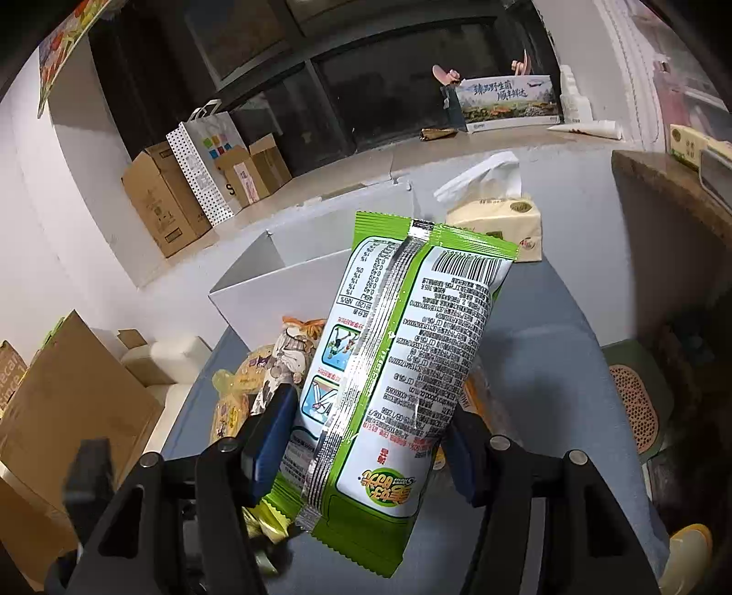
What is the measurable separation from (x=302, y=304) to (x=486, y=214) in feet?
0.858

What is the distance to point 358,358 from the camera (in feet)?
0.333

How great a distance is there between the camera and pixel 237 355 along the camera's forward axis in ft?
1.396

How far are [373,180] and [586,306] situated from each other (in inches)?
23.95

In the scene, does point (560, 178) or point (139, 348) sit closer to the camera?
point (560, 178)

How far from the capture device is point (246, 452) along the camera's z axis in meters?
0.071

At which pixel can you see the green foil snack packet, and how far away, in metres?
(403, 366), 0.094 metres

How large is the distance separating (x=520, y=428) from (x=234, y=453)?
217 millimetres

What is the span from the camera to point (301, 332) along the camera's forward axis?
306mm

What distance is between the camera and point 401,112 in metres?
0.794

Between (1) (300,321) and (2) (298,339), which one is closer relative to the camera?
(2) (298,339)

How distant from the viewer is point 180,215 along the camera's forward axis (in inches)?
29.75

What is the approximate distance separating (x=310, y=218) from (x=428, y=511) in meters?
0.458

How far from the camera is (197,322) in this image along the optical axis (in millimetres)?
818

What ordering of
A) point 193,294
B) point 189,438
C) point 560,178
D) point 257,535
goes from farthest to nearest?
point 193,294 → point 560,178 → point 189,438 → point 257,535

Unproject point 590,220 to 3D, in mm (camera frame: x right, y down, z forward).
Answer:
(480, -200, 417)

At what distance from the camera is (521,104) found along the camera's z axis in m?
0.505

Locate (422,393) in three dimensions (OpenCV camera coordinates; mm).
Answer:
(20, 26, 90)

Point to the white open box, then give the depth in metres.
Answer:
(274, 293), 0.323 metres
